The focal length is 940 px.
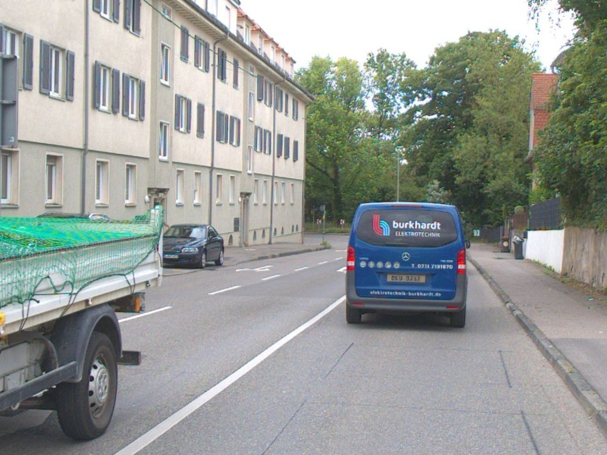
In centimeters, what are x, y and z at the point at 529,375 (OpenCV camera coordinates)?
(239, 149, 992)

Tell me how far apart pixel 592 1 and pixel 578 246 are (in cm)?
1107

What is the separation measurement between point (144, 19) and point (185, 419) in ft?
94.7

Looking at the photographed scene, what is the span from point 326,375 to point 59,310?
13.8 ft

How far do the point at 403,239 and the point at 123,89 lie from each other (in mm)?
20821

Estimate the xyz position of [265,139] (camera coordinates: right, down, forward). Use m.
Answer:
(-2.35, -5.17, 57.68)

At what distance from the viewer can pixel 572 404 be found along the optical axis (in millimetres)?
8259

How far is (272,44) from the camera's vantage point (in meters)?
62.1

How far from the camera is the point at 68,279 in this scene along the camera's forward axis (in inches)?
230

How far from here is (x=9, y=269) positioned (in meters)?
5.11

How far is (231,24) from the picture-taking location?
50.2m

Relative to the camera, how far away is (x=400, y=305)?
13527mm

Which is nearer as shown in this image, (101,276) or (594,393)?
(101,276)

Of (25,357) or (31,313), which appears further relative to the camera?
(25,357)

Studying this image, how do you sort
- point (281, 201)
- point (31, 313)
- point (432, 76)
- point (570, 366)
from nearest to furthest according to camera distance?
point (31, 313), point (570, 366), point (281, 201), point (432, 76)

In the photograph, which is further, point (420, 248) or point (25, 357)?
point (420, 248)

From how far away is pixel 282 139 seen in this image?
205 feet

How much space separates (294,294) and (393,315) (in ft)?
21.8

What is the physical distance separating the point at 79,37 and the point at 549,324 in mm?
19013

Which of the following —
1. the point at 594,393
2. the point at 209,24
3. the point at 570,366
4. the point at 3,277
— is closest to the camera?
the point at 3,277

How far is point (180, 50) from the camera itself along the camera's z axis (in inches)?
1542

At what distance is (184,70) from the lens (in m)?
39.9

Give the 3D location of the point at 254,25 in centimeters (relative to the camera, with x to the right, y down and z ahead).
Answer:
(-292, -1140, 5543)
